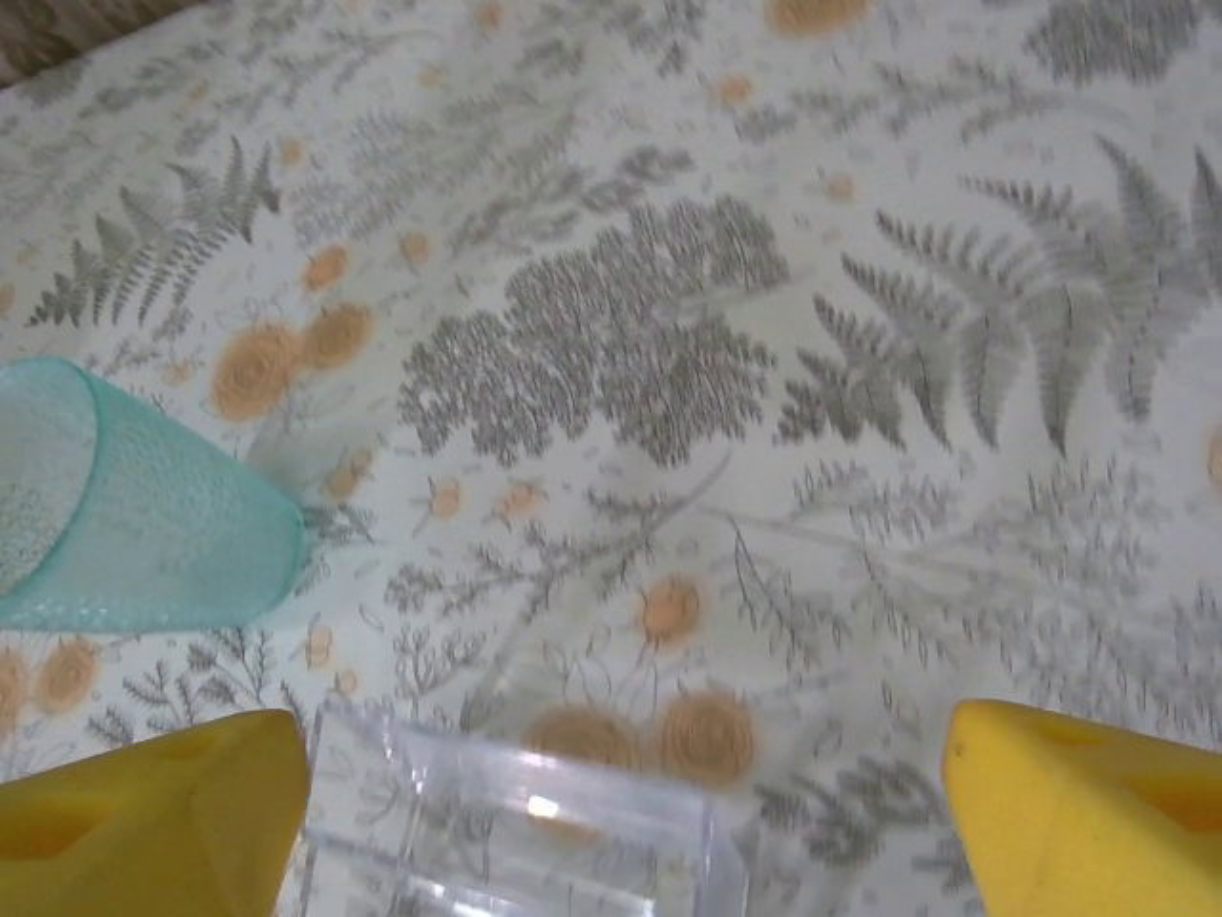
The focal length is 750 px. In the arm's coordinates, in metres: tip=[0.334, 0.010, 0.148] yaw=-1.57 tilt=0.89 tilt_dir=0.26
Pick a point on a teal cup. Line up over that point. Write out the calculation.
Teal cup: pixel (138, 530)
Going straight down, the gripper lands at: (765, 761)
Error right in the image ~ -0.156 m
Error up in the image ~ 0.060 m
Image right, in the arm's axes = (cos(yaw), sin(yaw)) = (cos(-1.57), sin(-1.57)) = (0.001, -1.000)
Image up, in the arm's axes = (-sin(yaw), cos(yaw)) = (1.000, 0.001)
Move = error right * image right + error up * image up = -0.156 * (0.001, -1.000) + 0.060 * (1.000, 0.001) = (0.060, 0.156) m
Target = tip + move = (0.334, 0.010) + (0.060, 0.156) = (0.394, 0.166) m
Distance to move = sqrt(0.060**2 + 0.156**2) = 0.167 m
Lined up before the move (within 0.02 m)? 0.167 >= 0.02, so no
